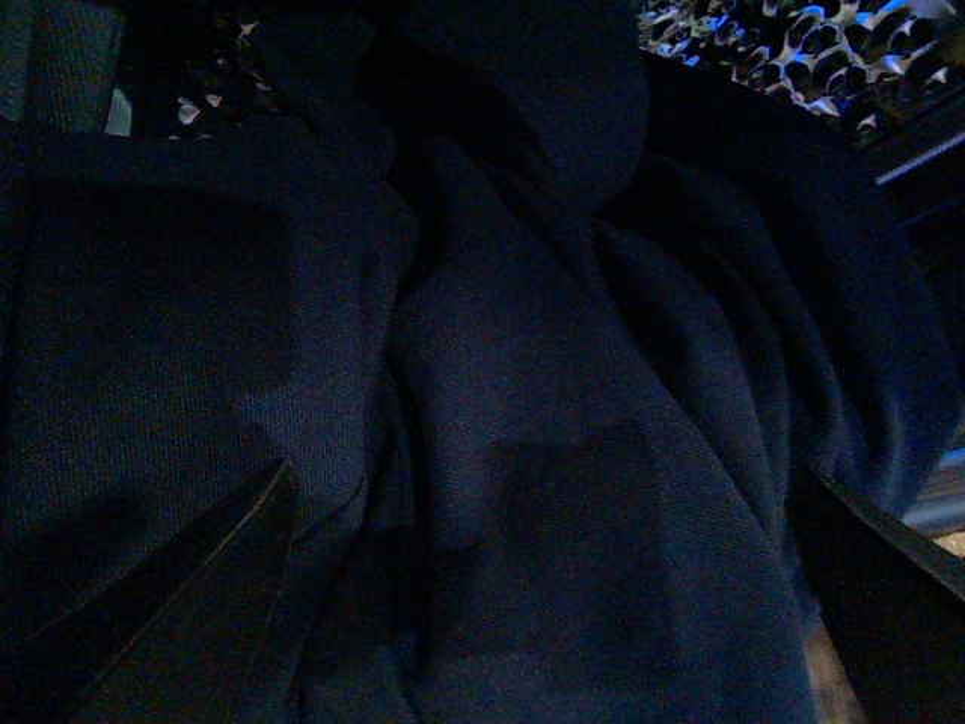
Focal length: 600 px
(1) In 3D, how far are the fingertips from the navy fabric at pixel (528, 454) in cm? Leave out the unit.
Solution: 3.3
